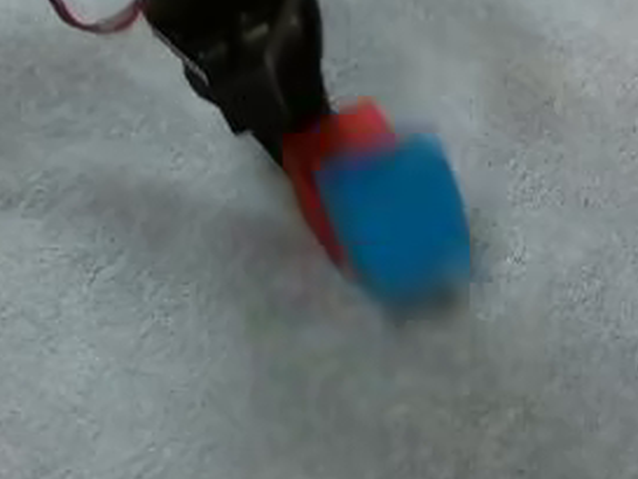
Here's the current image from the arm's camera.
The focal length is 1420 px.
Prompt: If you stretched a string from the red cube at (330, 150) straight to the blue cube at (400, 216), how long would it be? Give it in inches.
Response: 1.6 inches

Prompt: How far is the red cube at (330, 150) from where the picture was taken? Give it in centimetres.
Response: 50.5 centimetres

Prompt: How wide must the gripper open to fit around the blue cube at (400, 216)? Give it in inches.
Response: 1.8 inches

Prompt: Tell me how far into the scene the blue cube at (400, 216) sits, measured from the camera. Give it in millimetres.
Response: 485 millimetres

